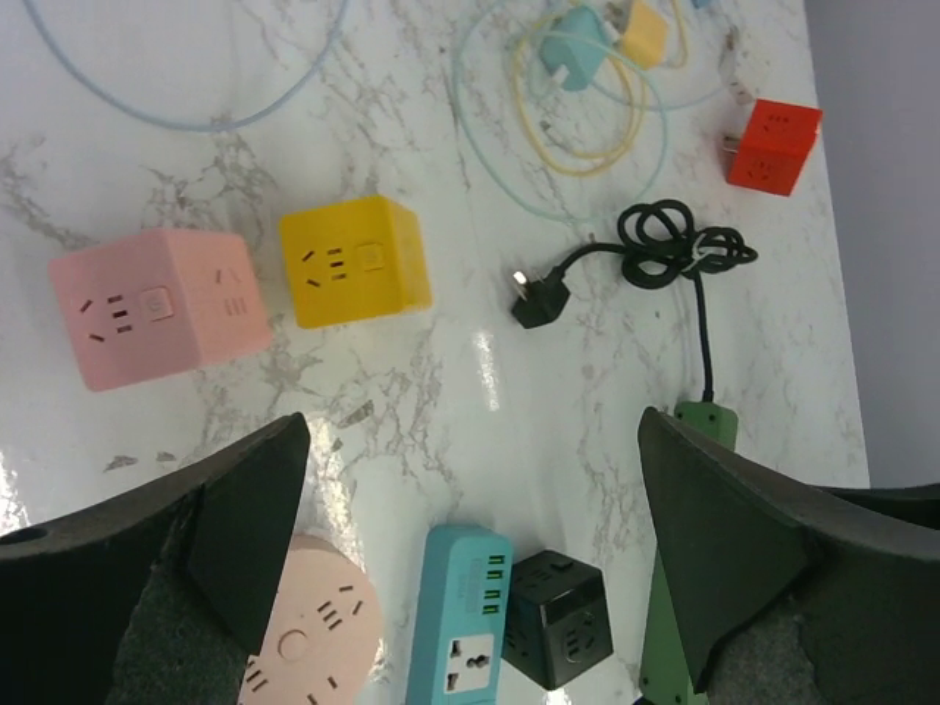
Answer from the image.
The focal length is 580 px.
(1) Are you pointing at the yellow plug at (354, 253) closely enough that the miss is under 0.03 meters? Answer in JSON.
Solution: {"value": false}
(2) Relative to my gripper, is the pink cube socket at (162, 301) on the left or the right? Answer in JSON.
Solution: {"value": "left"}
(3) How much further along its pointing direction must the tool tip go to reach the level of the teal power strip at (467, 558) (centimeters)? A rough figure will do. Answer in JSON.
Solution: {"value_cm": 5}
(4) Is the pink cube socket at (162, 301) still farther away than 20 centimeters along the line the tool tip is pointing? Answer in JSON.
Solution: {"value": false}
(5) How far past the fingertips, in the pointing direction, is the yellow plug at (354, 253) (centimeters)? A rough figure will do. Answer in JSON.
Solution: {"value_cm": 14}
